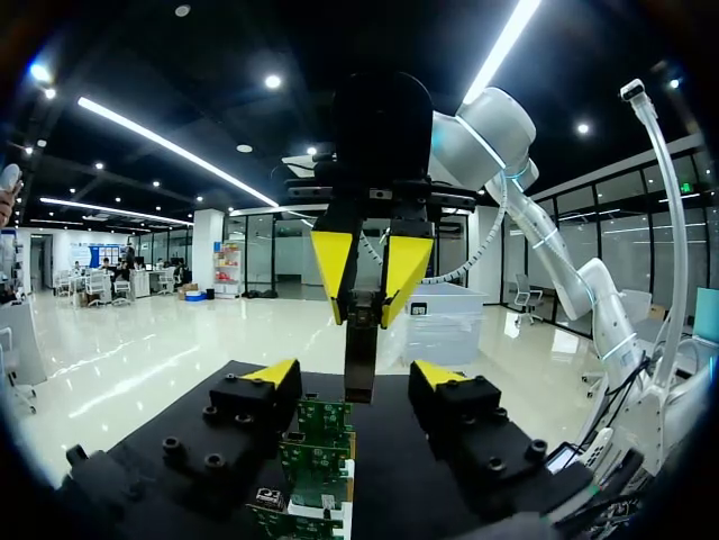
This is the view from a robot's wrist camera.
the camera and the surface at (415,113) less than 20 cm apart?
a: No
b: Yes
Answer:
b
The surface at (275,254) is how far from the optical module near (361,349)?
a: 880 cm
b: 603 cm
Answer:
b
For my depth test, please say which of the optical module near (361,349) and the surface at (275,254) is the farther object.
a: the optical module near (361,349)
b: the surface at (275,254)
Answer:
b
From the camera, how far is the surface at (328,367)?
a: 230 cm
b: 49 cm
c: 498 cm
d: 106 cm
Answer:
a
Compute the depth of the surface at (169,326) in camera coordinates.
a: 172 cm
b: 280 cm
Answer:
b
How do the surface at (291,77) and the surface at (291,343) compare, which is closer to the camera?
a: the surface at (291,77)
b: the surface at (291,343)
Answer:
a
The surface at (321,388) closer than 20 cm to the lens?
a: No
b: Yes
Answer:
a
